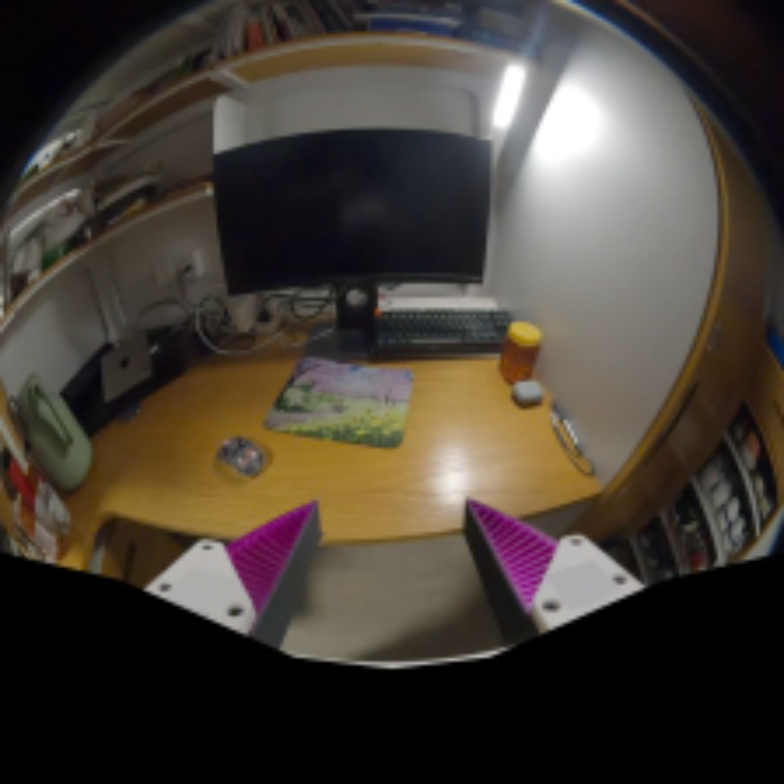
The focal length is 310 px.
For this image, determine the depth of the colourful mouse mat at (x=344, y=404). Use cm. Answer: 59.3 cm.
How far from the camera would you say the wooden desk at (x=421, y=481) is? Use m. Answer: 0.470 m.
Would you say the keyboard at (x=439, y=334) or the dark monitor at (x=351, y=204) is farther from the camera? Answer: The keyboard.
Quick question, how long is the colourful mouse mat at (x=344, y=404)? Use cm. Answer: 26.7 cm.
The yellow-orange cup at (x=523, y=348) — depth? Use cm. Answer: 60.1 cm.
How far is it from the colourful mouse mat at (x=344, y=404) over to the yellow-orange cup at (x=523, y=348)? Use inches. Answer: 15.2 in.
